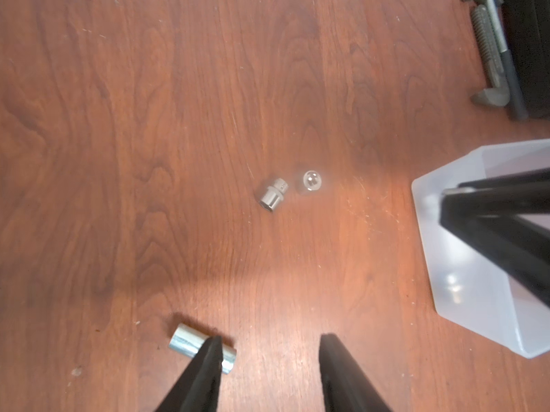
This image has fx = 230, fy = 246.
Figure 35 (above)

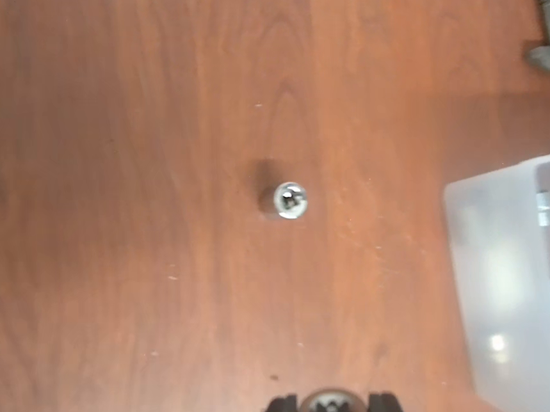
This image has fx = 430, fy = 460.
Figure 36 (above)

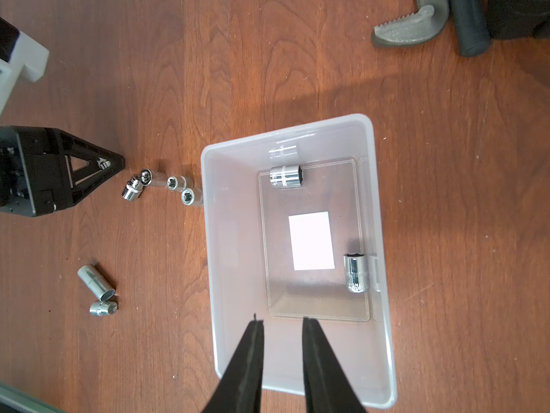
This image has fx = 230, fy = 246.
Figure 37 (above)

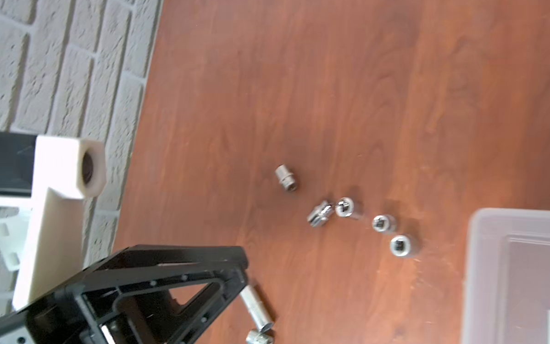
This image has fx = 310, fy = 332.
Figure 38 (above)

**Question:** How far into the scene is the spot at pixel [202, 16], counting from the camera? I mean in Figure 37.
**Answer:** 0.245 meters.

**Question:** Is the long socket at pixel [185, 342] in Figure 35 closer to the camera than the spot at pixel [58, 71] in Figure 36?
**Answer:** Yes.

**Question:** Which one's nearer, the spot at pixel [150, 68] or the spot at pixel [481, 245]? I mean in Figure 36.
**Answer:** The spot at pixel [150, 68].

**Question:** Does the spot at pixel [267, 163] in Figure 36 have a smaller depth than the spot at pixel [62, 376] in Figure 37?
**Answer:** Yes.

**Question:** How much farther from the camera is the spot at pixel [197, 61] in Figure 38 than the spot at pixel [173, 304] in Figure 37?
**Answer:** 0.268 meters.

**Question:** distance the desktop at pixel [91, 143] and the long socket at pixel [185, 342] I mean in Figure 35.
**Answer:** 0.157 meters.

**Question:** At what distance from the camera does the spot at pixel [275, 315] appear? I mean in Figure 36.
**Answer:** 0.224 meters.

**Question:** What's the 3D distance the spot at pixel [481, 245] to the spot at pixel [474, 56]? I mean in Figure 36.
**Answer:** 0.137 meters.

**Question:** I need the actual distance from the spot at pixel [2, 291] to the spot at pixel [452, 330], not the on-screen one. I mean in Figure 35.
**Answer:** 0.377 meters.

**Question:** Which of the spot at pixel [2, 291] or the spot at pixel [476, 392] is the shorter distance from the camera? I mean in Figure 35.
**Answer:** The spot at pixel [2, 291].

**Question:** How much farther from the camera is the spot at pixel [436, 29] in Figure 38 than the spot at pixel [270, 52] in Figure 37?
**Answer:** 0.037 meters.

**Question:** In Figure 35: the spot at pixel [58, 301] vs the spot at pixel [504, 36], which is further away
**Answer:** The spot at pixel [504, 36].

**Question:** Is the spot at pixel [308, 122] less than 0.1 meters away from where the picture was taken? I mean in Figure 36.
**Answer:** No.

